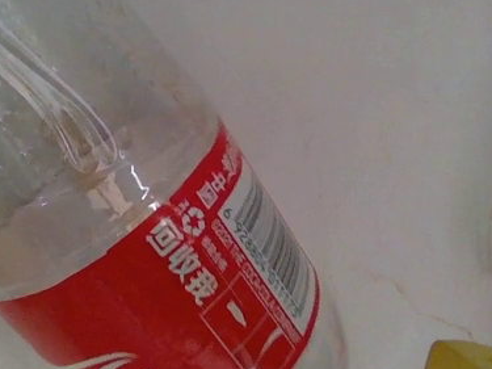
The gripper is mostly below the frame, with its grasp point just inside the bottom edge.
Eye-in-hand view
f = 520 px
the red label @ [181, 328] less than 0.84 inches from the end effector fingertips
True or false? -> True.
